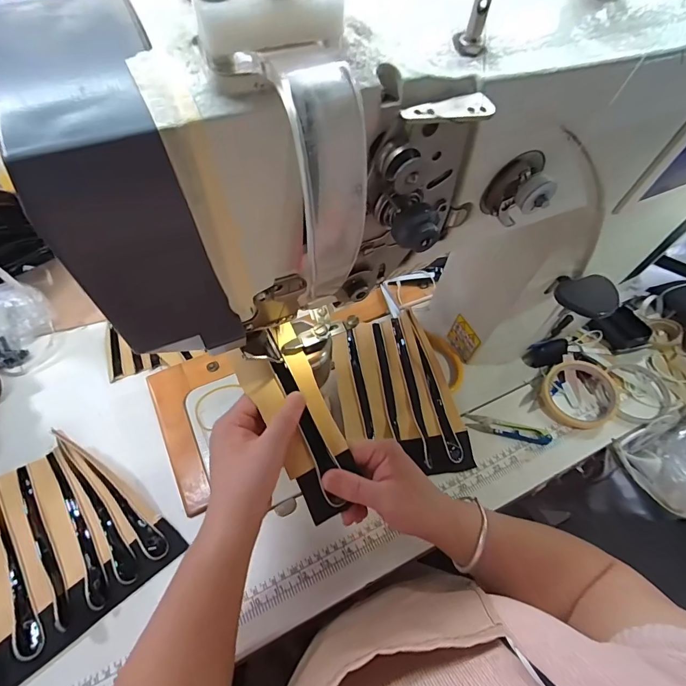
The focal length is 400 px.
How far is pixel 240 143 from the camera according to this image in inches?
5.74

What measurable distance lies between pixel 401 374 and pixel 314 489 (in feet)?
0.81

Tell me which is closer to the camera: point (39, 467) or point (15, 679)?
point (15, 679)

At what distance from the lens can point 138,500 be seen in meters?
0.45

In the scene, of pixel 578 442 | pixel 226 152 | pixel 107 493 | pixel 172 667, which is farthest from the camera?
pixel 578 442

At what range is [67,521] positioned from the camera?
0.44 m

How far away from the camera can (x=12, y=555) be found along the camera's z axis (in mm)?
417

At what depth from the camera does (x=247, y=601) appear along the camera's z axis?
39.8cm

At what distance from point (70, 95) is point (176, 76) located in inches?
1.31

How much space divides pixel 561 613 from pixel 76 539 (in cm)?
47.3

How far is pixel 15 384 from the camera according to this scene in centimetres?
54.5

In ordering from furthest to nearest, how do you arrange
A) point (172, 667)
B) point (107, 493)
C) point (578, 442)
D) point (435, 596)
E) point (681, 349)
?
point (681, 349) → point (578, 442) → point (107, 493) → point (435, 596) → point (172, 667)

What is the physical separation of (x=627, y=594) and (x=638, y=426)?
243 mm

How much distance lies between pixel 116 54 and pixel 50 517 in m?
0.49

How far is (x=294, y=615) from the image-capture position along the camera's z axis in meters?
0.39

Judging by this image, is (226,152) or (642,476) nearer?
(226,152)

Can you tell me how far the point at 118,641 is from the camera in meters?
0.38

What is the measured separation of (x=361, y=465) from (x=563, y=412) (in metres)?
0.33

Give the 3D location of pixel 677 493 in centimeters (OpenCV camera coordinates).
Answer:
(40.3, 18.2, 48.3)

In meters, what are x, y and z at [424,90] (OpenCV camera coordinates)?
(0.033, -0.102, 0.162)

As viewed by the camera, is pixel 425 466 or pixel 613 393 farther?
pixel 613 393

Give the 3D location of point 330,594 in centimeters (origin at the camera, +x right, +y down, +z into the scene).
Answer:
(-1.3, 25.5, 40.6)

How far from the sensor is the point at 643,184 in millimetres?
283
